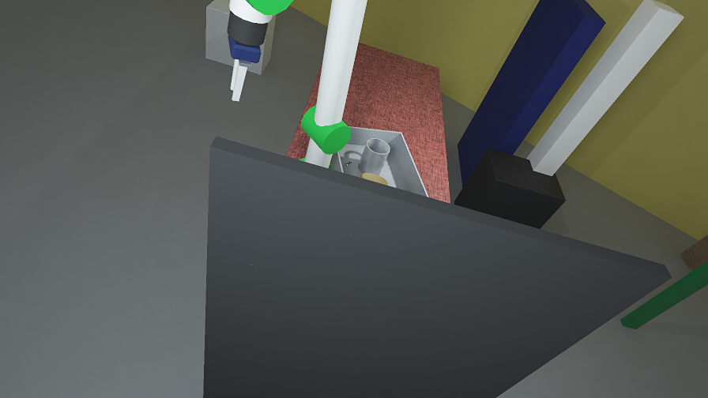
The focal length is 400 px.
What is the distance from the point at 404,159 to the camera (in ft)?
4.55

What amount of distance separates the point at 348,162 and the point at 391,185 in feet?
0.53

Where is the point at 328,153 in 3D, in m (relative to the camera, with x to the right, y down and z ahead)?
(-0.071, -0.126, 1.115)

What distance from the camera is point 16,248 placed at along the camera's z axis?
1.76 metres

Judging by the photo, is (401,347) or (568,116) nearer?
(401,347)

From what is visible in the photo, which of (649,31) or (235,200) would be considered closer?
(235,200)

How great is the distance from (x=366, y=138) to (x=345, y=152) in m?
0.10

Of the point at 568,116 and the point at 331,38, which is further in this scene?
the point at 568,116

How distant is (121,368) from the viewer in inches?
61.04

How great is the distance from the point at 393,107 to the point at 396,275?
122.4 centimetres

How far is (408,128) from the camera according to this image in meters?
1.60

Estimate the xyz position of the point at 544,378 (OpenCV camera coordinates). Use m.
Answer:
(0.955, 0.899, 2.018)

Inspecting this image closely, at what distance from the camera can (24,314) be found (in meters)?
1.59

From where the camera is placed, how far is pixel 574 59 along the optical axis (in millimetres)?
2098

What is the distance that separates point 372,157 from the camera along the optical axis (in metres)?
1.27

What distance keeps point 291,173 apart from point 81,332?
1.62 m

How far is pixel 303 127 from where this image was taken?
1.12 m
